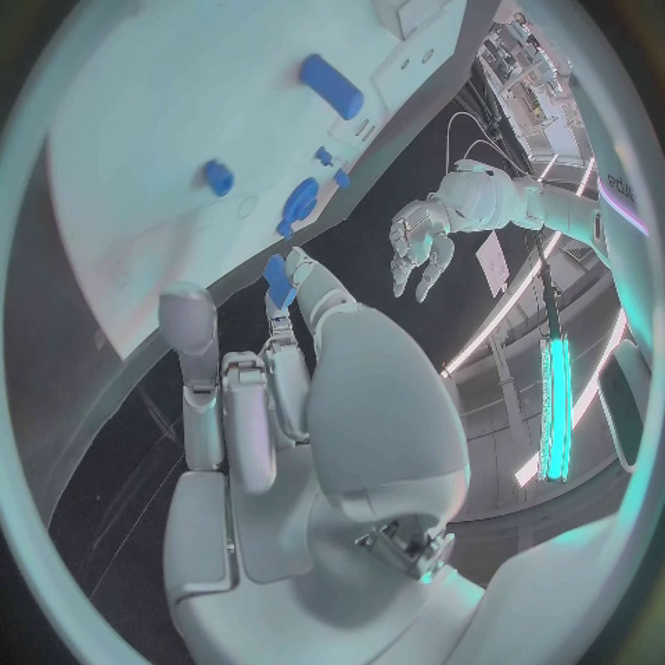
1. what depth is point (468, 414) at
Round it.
2.45 m
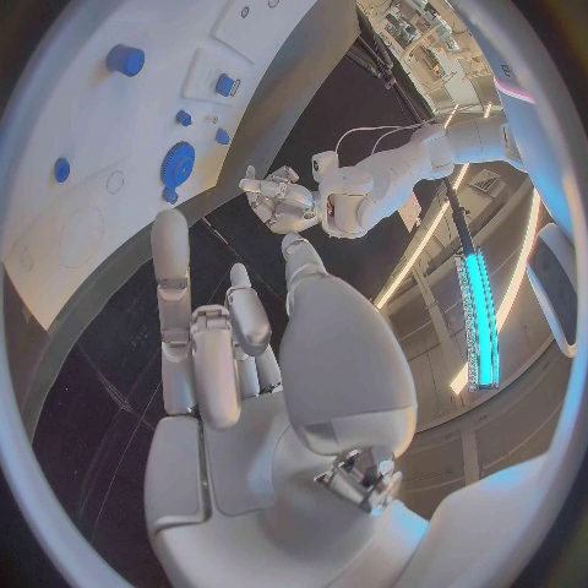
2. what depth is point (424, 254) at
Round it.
2.63 m
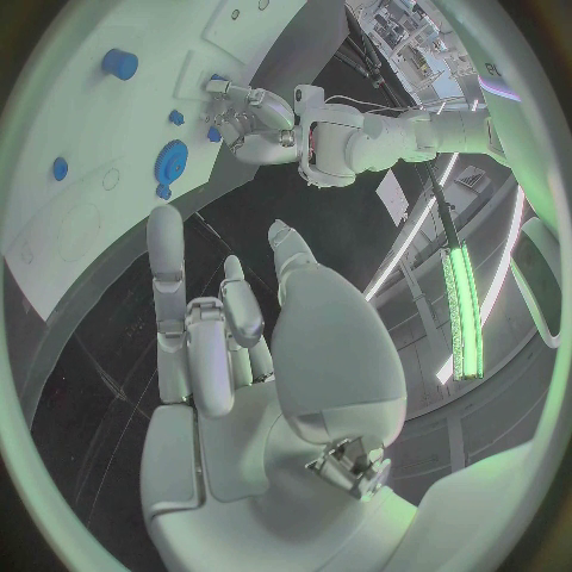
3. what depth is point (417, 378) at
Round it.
1.94 m
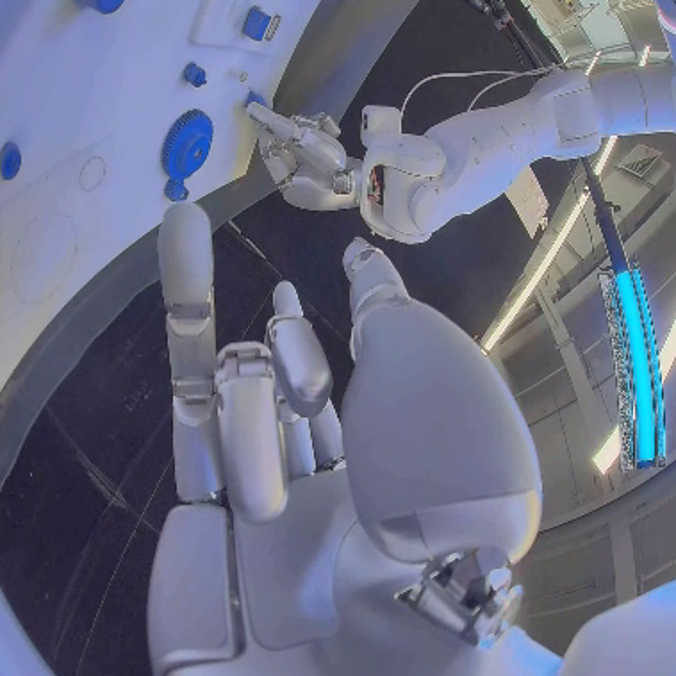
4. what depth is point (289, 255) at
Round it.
0.99 m
